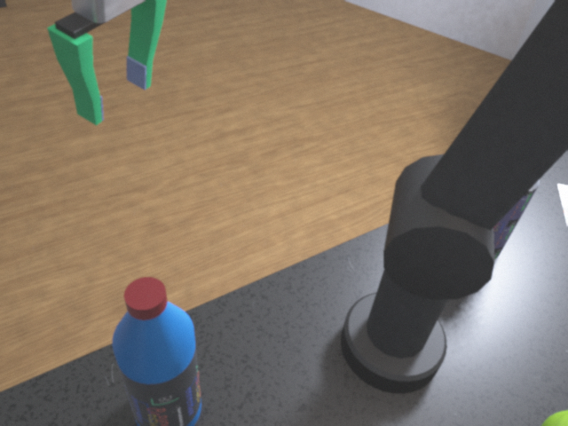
the bottle located at x=157, y=357 distance from lens - 39 cm.
point x=205, y=153 camera distance - 218 cm.
proximity winner point x=133, y=74 vs point x=209, y=195 - Point x=133, y=74.
greater camera distance (point x=111, y=272, point x=92, y=354) - Point x=111, y=272.
camera range to point x=165, y=417 - 45 cm.
point x=491, y=156 distance from lens - 34 cm.
true distance point x=491, y=156 to the bottle located at x=157, y=357 - 28 cm.
distance point x=165, y=417 to point x=209, y=195 - 158 cm.
